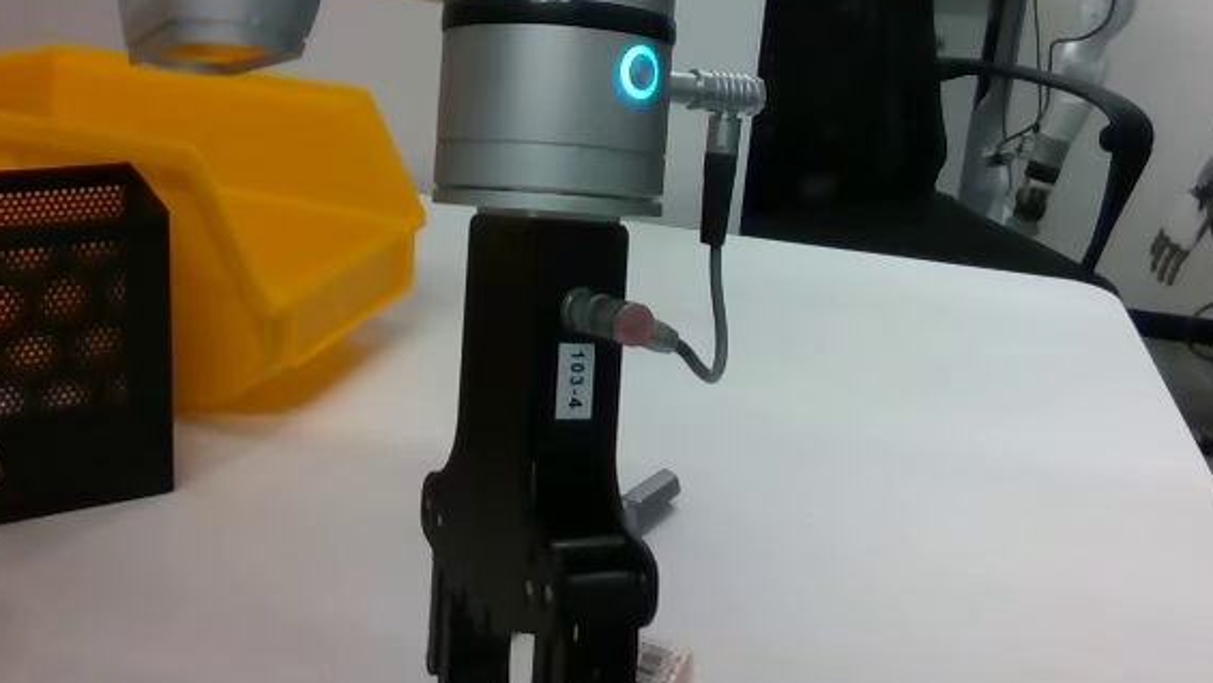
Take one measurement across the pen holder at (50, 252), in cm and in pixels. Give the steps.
Real span ≈ 12.8 cm
Edge pixels: (48, 171), (72, 509)
Span in the image = √((72 − 48)² + (509 − 171)²) = 339 px
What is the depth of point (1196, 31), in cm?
258.2
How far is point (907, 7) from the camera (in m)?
1.999
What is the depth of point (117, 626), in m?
0.410
